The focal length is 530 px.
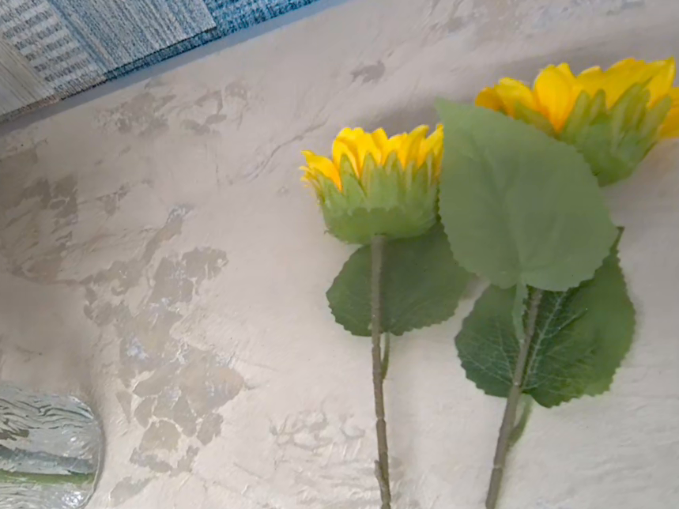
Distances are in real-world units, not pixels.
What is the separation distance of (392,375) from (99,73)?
0.41 metres

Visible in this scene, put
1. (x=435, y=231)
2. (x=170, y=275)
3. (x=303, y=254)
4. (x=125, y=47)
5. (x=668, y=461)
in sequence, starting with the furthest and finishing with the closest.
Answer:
1. (x=125, y=47)
2. (x=170, y=275)
3. (x=303, y=254)
4. (x=435, y=231)
5. (x=668, y=461)

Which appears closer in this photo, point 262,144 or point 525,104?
point 525,104

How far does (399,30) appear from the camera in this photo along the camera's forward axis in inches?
15.52

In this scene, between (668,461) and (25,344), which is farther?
(25,344)

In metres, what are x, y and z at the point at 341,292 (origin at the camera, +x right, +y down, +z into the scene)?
(-0.002, 0.021, 0.309)

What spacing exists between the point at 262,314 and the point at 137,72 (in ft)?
0.94

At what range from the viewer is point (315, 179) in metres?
0.30

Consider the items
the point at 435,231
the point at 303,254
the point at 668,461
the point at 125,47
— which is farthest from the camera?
the point at 125,47

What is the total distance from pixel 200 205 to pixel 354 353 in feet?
0.53

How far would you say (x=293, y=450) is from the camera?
294 mm

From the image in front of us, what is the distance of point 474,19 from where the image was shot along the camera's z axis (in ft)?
1.24

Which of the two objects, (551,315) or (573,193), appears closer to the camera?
(573,193)

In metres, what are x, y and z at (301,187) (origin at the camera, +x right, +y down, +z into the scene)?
(-0.028, -0.041, 0.367)

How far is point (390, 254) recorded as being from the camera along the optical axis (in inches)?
11.97

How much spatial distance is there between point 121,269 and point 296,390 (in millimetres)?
175

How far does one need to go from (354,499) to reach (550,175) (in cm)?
16.8

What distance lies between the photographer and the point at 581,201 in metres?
0.25

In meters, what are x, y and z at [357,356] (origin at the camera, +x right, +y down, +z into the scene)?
(0.008, 0.054, 0.308)

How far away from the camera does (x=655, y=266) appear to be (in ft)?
0.94

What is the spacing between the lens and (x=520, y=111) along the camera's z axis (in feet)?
0.89

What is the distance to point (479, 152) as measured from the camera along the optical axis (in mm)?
271

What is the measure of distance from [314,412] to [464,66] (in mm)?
218
